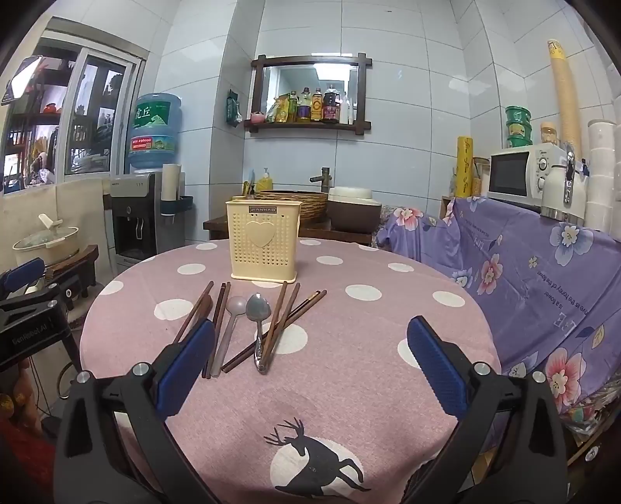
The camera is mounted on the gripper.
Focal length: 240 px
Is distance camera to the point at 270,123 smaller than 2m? Yes
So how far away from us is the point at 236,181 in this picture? Around 1.38m
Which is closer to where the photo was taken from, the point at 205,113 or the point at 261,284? The point at 261,284
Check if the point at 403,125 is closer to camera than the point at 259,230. No
